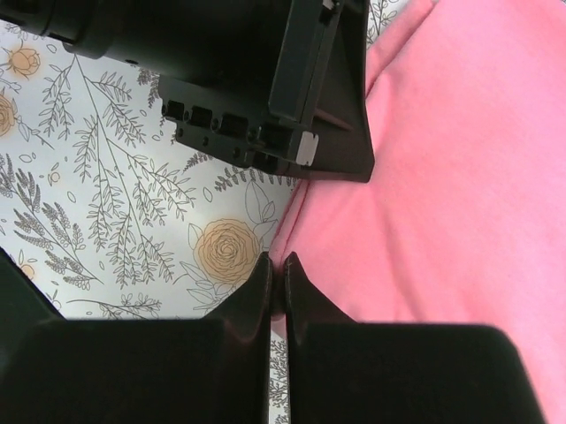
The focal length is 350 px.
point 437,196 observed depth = 6.7 in
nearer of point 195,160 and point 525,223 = Point 525,223
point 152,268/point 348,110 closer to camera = Point 348,110
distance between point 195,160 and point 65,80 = 3.8 in
